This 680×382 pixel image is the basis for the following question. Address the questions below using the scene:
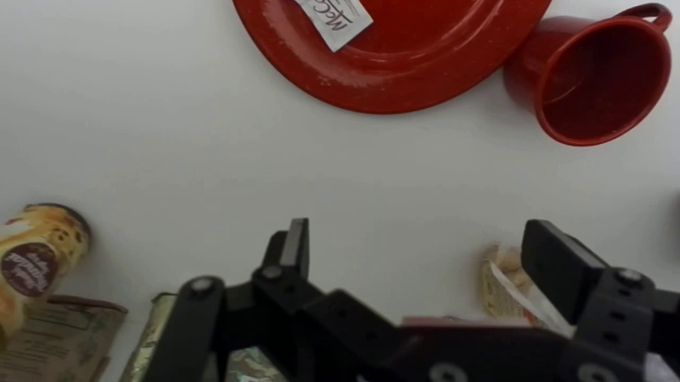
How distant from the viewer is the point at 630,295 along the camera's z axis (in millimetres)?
107

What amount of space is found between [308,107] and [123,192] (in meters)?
0.212

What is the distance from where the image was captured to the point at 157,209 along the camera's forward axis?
0.407 m

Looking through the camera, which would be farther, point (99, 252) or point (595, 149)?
point (99, 252)

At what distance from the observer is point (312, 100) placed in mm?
353

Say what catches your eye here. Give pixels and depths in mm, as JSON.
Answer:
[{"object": "cup", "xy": [589, 79], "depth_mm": 339}, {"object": "plate", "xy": [393, 85], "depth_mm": 337}]

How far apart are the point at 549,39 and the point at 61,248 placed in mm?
454

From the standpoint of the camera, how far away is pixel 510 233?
1.400 feet

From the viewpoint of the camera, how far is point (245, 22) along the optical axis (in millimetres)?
310

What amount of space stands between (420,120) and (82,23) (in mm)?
300

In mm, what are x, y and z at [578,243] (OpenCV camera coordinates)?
(81, 18, 135)

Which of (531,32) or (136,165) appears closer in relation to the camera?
(531,32)

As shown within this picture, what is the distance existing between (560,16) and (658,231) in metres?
0.277

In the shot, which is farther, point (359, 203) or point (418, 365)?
point (359, 203)

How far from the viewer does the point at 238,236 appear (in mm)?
425

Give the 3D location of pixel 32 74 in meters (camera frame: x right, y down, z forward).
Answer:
(-0.270, -0.104, 0.341)

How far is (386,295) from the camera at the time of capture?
0.468 m

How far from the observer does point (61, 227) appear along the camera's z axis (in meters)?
0.380
